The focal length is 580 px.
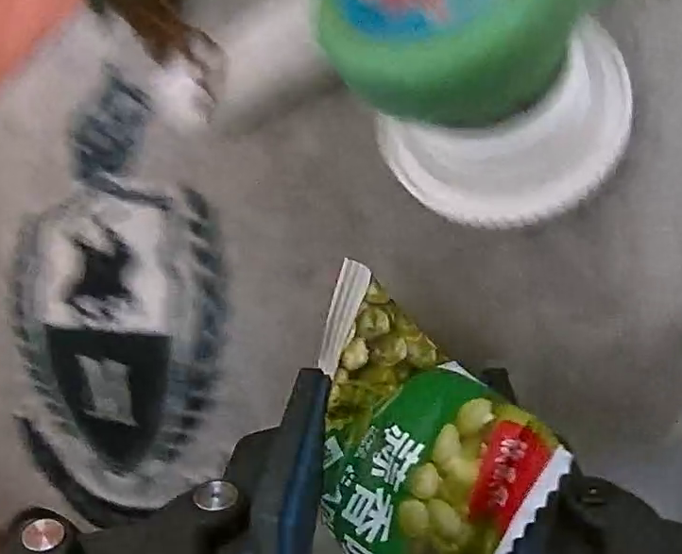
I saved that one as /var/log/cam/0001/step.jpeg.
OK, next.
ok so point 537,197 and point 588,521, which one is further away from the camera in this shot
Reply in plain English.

It's point 537,197.

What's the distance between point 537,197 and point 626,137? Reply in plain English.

Looks like 2.6 cm.

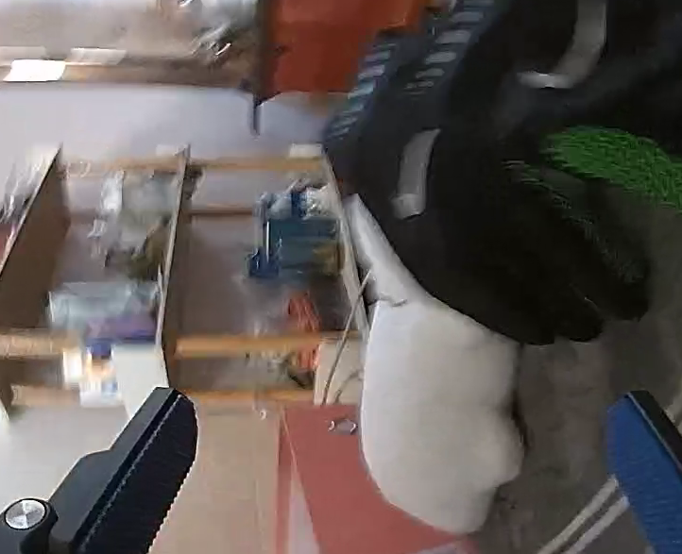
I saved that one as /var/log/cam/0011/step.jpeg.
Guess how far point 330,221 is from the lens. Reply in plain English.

About 112.3 cm.

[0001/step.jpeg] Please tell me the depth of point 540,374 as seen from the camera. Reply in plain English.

Point 540,374 sits about 13.0 cm away.

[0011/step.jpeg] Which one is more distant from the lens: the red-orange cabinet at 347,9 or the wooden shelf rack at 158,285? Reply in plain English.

the red-orange cabinet

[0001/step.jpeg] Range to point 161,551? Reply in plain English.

About 7.4 cm from the camera.

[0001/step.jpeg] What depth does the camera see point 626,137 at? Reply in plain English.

Approximately 12.0 cm.

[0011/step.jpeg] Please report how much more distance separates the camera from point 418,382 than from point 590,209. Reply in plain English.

Looks like 11.1 cm.

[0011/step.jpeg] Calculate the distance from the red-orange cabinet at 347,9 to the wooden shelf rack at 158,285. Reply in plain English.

Around 90.6 cm, point to point.

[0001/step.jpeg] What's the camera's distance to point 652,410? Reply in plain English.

Close to 11.7 cm.

